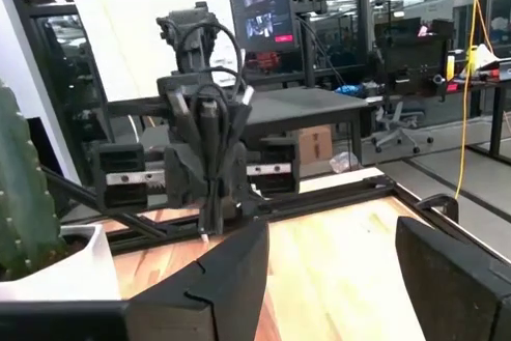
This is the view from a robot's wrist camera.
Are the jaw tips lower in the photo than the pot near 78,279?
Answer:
no
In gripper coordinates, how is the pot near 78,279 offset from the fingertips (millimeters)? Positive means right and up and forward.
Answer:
(-277, -199, 224)
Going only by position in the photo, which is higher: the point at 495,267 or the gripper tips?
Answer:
the gripper tips
